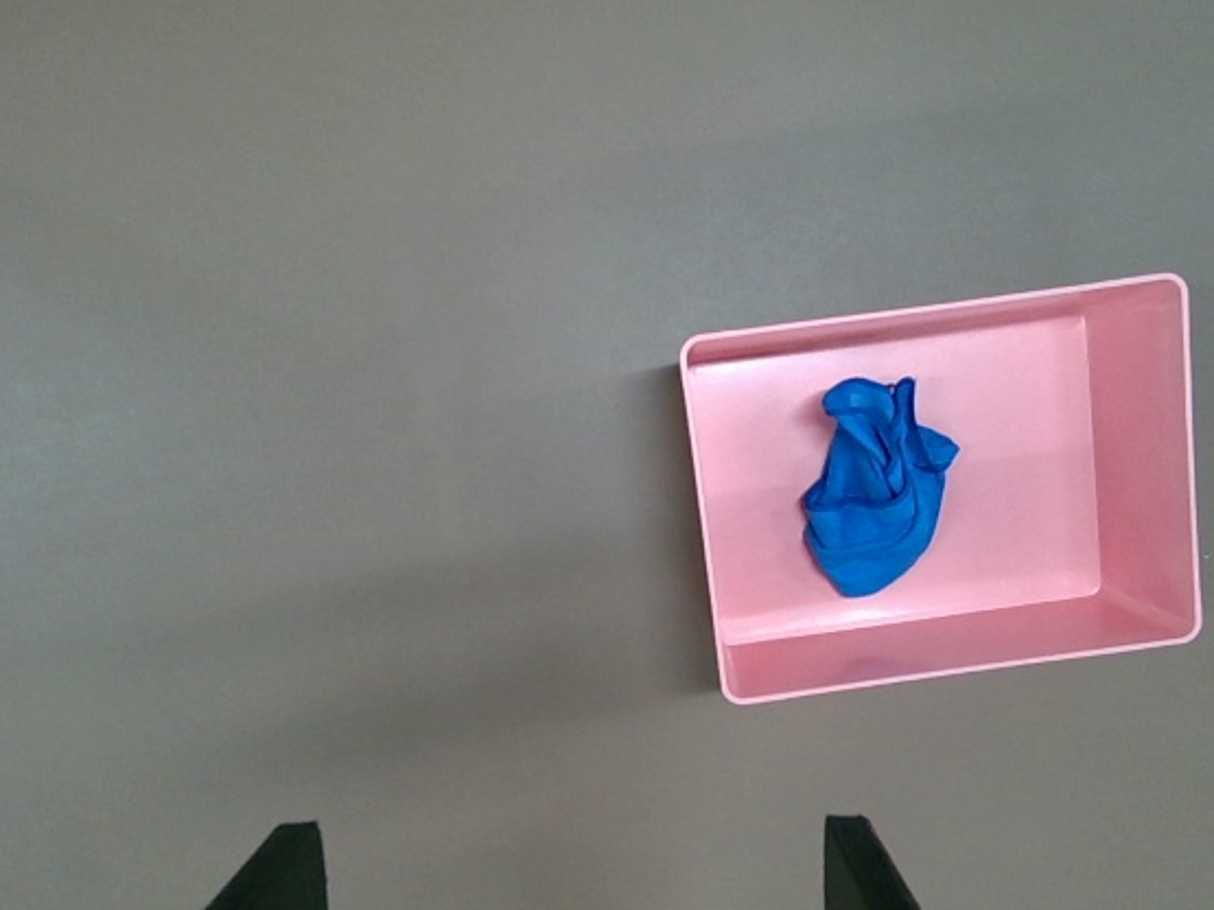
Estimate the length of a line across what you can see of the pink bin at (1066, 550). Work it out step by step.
Real size ≈ 32.9 cm
Edges: (702, 521), (1190, 458)
Apparent size = √((1190 - 702)² + (521 - 458)²) = 492 px
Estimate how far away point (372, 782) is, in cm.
67.0
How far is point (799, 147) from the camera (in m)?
0.60
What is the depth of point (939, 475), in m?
0.62
